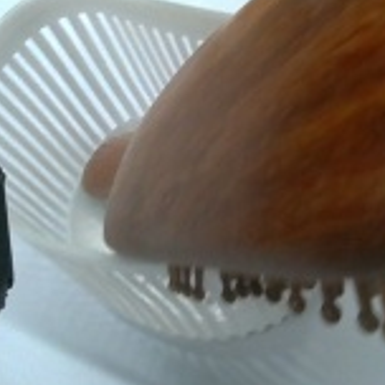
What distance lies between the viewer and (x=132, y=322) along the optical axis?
0.768 feet

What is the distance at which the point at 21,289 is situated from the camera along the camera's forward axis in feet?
0.84

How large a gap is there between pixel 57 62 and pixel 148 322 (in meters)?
0.11

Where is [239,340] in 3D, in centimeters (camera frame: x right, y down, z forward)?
(1.8, 5.8, 21.8)

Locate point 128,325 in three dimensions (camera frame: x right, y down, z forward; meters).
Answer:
(-0.027, 0.056, 0.234)

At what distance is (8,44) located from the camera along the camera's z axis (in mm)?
205

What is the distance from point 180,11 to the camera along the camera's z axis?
0.19 meters

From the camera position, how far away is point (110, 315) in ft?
0.78

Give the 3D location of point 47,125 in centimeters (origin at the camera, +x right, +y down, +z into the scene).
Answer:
(-6.1, -2.8, 22.9)

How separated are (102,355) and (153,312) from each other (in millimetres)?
32

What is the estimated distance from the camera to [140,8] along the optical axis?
20.0 centimetres

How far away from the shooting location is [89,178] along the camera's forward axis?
0.816 feet

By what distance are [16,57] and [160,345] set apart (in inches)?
5.05

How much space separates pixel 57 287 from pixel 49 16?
119mm

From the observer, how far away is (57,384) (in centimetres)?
23.0

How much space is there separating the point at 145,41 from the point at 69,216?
0.293 feet

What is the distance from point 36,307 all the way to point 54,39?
0.12m

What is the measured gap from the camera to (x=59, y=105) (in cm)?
22.9
